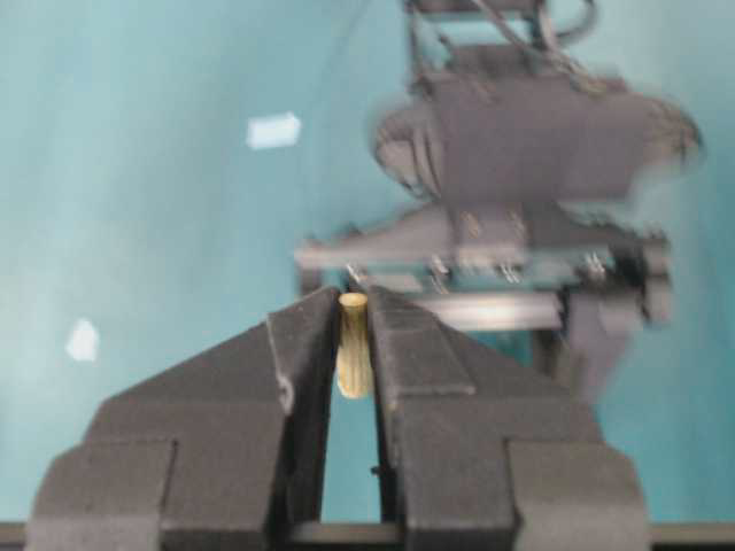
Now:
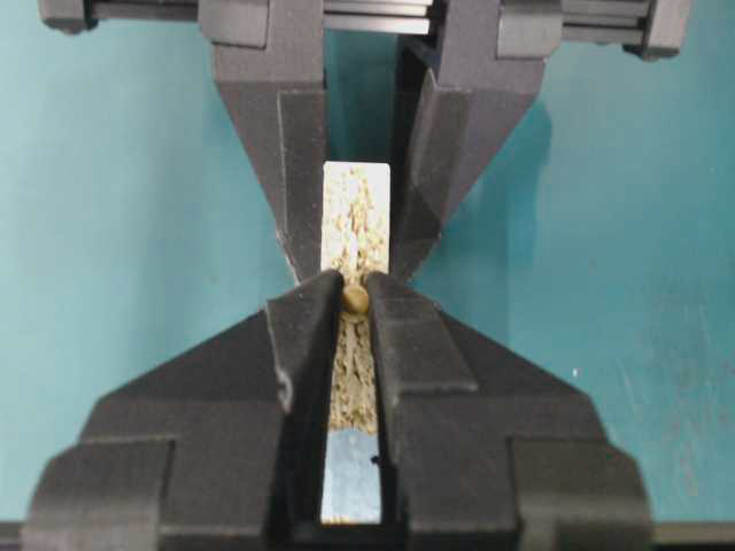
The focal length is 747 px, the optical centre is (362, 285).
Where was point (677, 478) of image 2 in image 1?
out of view
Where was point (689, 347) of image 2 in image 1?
out of view
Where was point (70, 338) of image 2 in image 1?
out of view
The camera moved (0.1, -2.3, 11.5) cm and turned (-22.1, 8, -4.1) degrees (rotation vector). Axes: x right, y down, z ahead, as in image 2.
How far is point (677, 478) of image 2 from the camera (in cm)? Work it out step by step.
Match in image 1: out of view, so can't triangulate
Depth by eye: about 22.6 cm
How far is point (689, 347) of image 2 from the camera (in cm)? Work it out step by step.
Match in image 1: out of view, so can't triangulate
Depth by eye: about 22.8 cm
